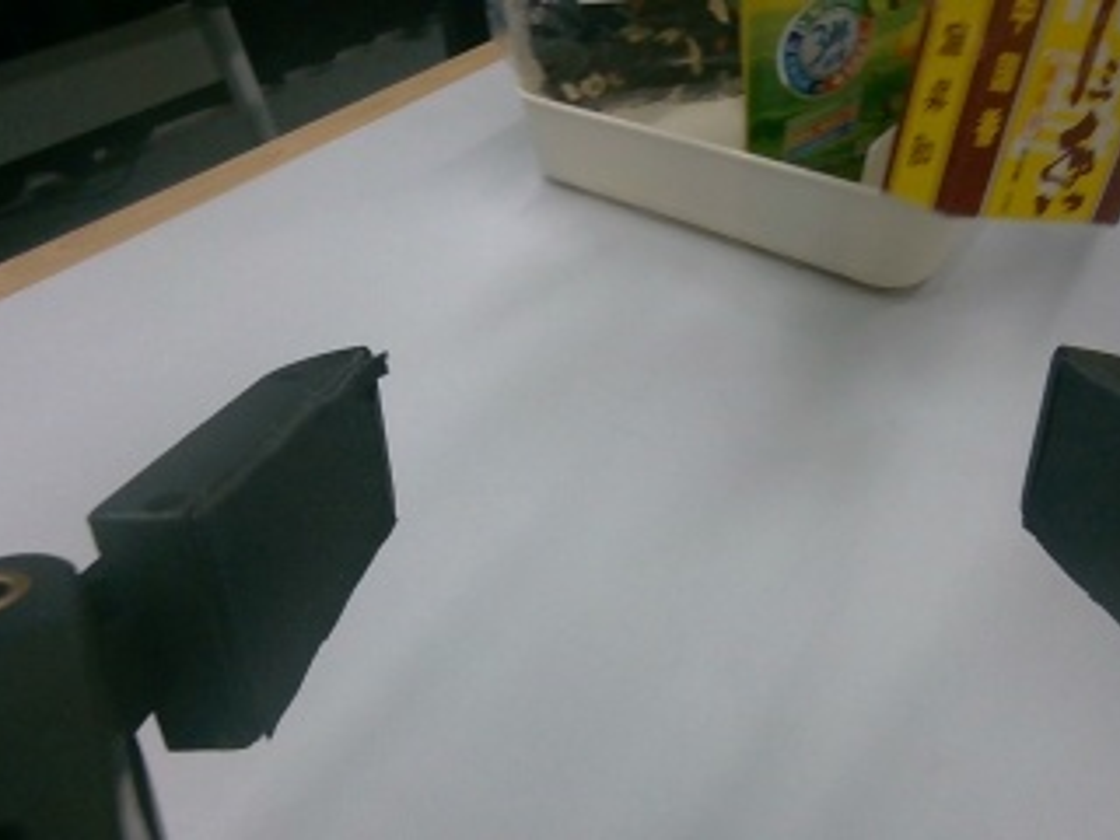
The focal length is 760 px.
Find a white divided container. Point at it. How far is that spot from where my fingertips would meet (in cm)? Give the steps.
Where the fingertips would meet: pixel (691, 387), depth ≈ 10.8 cm
White divided container: pixel (656, 155), depth ≈ 34.2 cm
Forward = object depth - fingertip depth = 34.2 - 10.8 = 23.4 cm
Right of the fingertips ≈ -0.5 cm
Down from the fingertips ≈ -11.5 cm
Straight-line distance = sqrt(forward^2 + right^2 + down^2) = sqrt(23.4^2 + (-0.5)^2 + (-11.5)^2) = 26.1 cm
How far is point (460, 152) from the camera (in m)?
0.435
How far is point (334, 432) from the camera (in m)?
0.081
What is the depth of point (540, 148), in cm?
38.6
